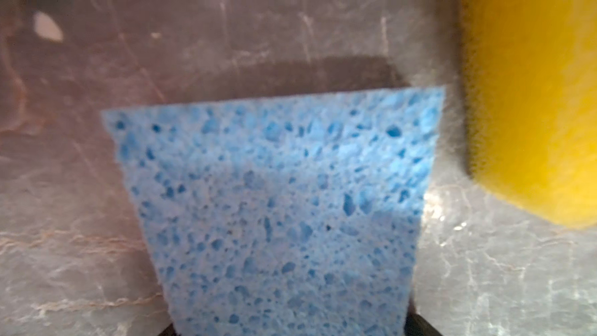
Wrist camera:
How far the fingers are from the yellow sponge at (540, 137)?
~9.4 centimeters
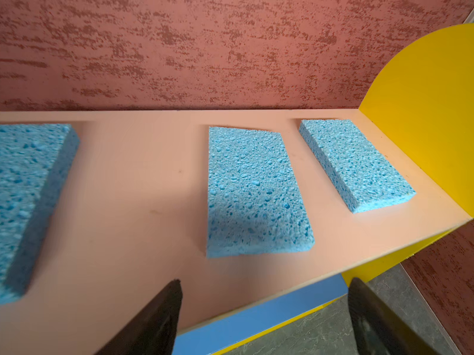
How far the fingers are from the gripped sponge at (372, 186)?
~14.7 centimeters
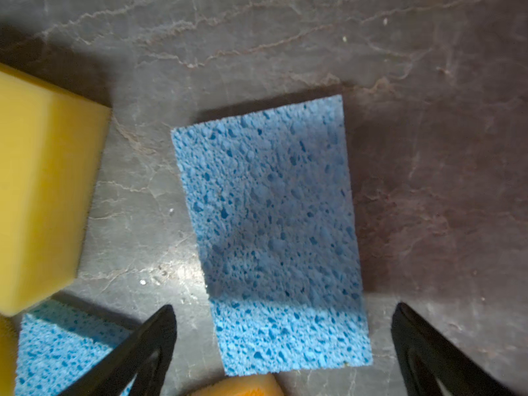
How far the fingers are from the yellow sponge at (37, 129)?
~12.2 centimeters
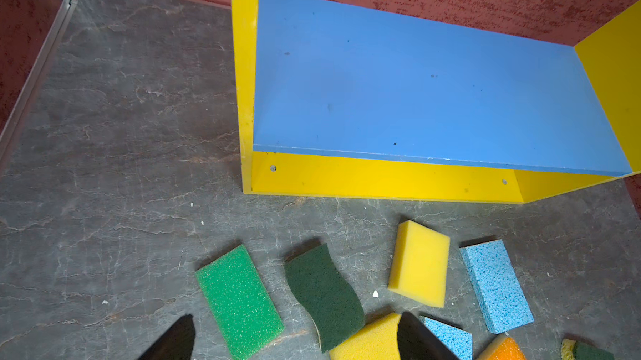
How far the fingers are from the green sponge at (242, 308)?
~22.6 centimeters
